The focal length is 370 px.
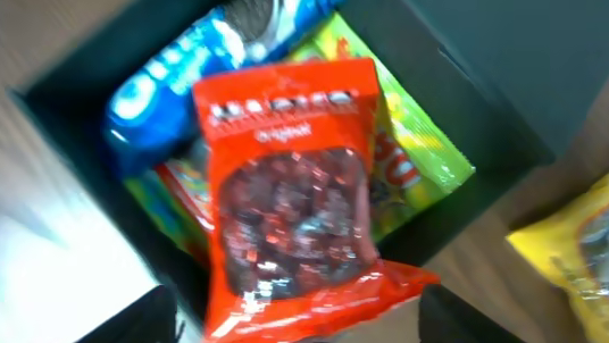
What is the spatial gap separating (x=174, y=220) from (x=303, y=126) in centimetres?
10.5

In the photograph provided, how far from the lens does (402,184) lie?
23.9 centimetres

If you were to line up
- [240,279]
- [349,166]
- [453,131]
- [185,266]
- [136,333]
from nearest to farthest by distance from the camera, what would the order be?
[136,333] < [240,279] < [349,166] < [185,266] < [453,131]

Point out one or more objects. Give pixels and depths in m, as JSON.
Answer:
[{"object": "yellow snack packet", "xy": [602, 259], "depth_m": 0.233}, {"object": "red packet", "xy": [290, 214], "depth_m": 0.156}]

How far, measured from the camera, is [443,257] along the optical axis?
0.26 meters

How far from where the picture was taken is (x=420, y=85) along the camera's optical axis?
0.23 metres

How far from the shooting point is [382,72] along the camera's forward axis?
0.801 feet

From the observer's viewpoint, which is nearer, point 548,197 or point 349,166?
point 349,166

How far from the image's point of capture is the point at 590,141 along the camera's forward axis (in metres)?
0.27

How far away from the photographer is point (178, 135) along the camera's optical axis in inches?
8.84

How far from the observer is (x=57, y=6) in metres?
0.26

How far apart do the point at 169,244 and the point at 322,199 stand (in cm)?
10.2

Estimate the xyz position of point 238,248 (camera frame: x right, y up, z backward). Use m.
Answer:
(-0.027, -0.031, -0.150)

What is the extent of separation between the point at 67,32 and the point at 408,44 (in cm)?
23.4

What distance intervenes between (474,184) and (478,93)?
5.9 cm

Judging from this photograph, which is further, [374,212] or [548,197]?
[548,197]

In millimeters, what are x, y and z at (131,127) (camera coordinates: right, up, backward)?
(-101, 26, -212)

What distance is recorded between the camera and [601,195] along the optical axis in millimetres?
242
